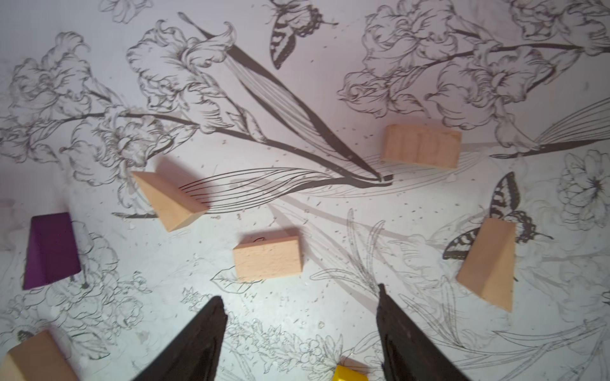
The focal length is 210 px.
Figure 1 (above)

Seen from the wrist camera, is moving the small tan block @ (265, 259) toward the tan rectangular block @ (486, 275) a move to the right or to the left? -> right
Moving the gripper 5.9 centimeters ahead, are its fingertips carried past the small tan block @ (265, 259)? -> no
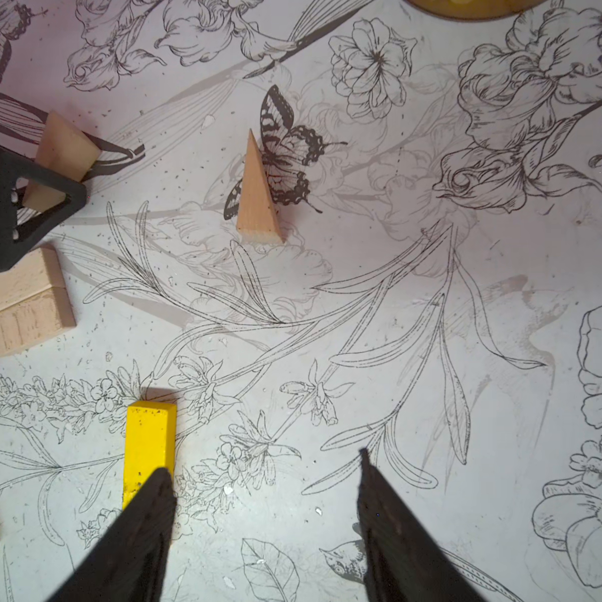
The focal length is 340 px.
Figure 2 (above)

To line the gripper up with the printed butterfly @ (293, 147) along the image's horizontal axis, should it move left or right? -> right
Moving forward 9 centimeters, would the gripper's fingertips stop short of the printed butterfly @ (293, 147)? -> yes
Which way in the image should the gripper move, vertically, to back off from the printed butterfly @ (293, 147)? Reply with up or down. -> down
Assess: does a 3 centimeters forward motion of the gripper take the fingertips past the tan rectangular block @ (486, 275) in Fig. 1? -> no
